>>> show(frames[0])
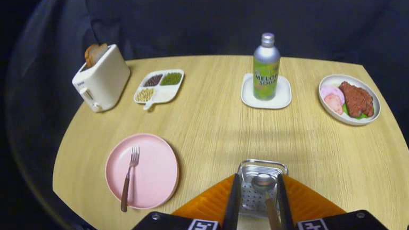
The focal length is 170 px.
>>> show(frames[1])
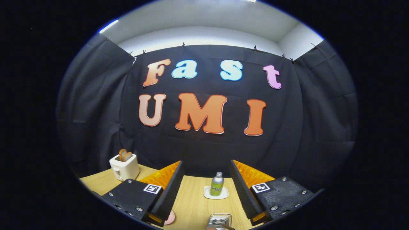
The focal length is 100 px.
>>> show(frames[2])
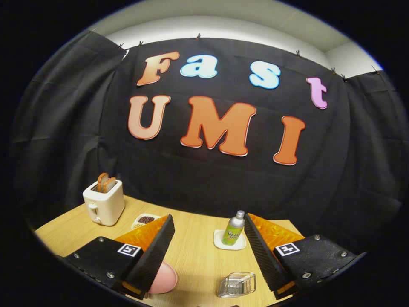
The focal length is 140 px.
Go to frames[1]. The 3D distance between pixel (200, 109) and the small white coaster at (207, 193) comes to 65 cm.
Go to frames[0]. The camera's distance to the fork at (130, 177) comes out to 38 cm.
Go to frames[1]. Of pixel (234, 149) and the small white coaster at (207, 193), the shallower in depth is the small white coaster at (207, 193).
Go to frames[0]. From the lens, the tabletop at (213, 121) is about 44 cm away.
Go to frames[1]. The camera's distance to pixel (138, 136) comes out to 84 cm.
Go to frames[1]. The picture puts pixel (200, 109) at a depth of 78 cm.
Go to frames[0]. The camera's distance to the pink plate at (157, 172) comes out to 37 cm.
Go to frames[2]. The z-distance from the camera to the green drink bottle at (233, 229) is 41 cm.
